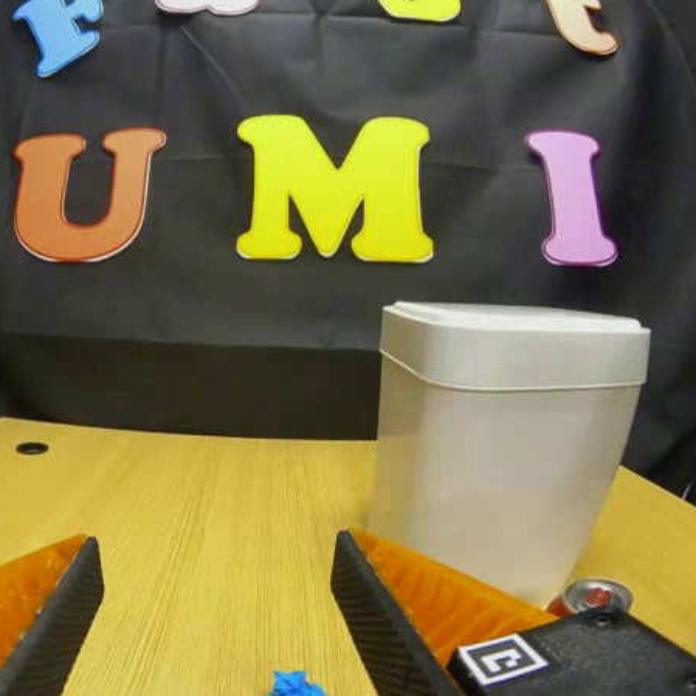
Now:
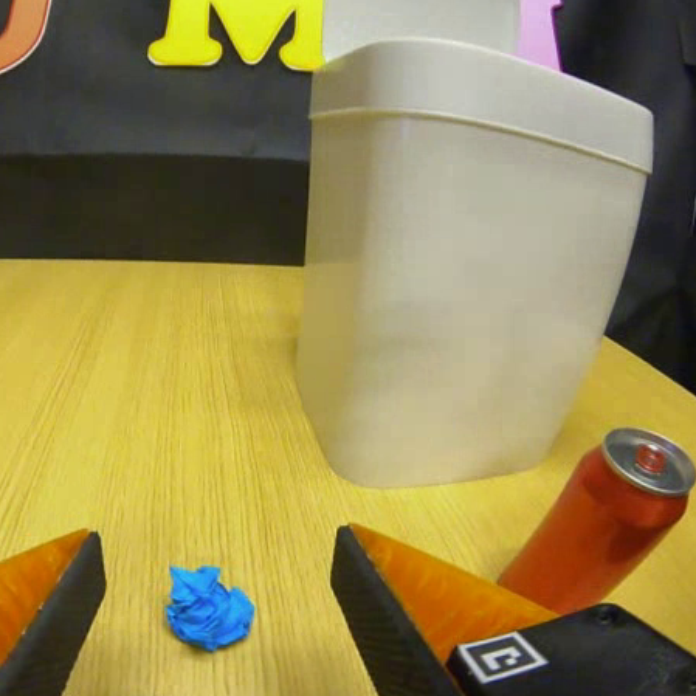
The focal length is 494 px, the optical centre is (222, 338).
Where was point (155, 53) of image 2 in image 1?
[243, 246]
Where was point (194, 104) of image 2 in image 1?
[279, 297]
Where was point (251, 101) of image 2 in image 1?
[328, 293]
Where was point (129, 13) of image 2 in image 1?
[217, 201]
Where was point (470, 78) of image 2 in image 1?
[495, 356]
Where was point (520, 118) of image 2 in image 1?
[533, 378]
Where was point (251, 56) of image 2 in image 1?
[327, 249]
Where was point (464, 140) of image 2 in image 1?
[488, 402]
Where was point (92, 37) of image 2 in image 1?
[186, 226]
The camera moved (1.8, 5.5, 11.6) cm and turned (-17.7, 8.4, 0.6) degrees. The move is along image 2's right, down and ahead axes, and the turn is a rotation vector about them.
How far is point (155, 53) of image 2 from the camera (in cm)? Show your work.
In image 1: (243, 246)
Lens distortion: too large to triangulate
Depth by eye ≈ 62.0 cm
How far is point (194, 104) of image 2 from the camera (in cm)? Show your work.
In image 1: (279, 297)
Lens distortion: too large to triangulate
Depth by eye ≈ 65.6 cm
